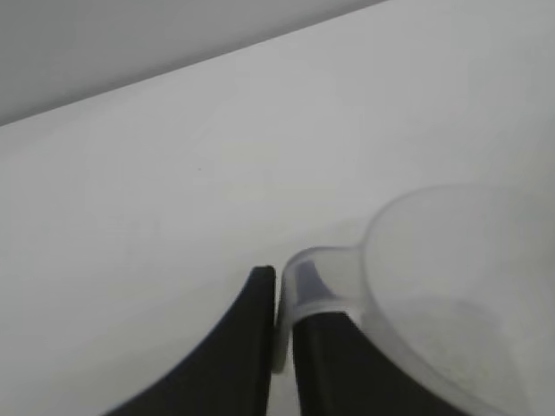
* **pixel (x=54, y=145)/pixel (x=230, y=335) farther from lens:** pixel (x=54, y=145)
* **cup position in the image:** (x=466, y=278)
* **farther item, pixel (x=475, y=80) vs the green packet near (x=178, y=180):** Green packet not visible.
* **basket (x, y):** Not found.
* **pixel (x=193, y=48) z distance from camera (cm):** 35
